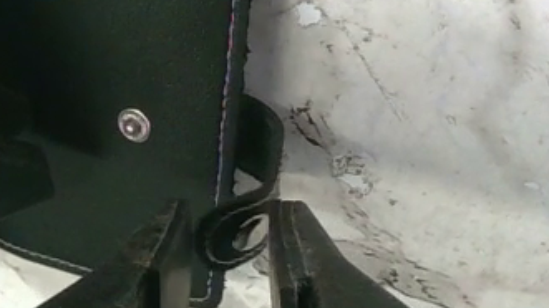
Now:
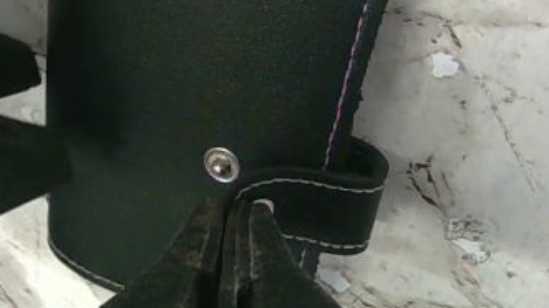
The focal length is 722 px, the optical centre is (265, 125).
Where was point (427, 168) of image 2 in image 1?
[306, 111]
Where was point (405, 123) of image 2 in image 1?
[281, 72]
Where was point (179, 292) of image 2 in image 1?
on the gripper
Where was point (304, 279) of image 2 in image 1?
on the gripper
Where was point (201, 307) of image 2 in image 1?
on the gripper
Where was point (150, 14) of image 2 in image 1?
out of view
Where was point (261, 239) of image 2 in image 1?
on the gripper
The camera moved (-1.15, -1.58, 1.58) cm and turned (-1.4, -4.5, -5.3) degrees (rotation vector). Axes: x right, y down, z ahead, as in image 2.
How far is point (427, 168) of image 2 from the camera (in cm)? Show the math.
In image 1: (306, 111)
Lens distortion: small
Corrected for the turn = (306, 111) rotated by (1.4, 4.5, 5.3) degrees = (365, 100)
Parallax in y = 100 − 168 = -68 px
Pixels from centre = 100 − 125 = -25 px
Depth = (focal length × move down − pixels from centre × move ahead) / parallax = (722 × (-1.58) − (-25) × 1.58) / (-68) = (-1140.76 − (-39.5)) / (-68) = -1101.26 / (-68) = 16.2 cm
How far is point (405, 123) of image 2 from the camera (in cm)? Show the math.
In image 1: (281, 72)
Lens distortion: small
Corrected for the turn = (281, 72) rotated by (1.4, 4.5, 5.3) degrees = (344, 58)
Parallax in y = 58 − 123 = -65 px
Pixels from centre = 58 − 125 = -67 px
Depth = (focal length × move down − pixels from centre × move ahead) / parallax = (722 × (-1.58) − (-67) × 1.58) / (-65) = (-1140.76 − (-105.86)) / (-65) = -1034.9 / (-65) = 15.9 cm
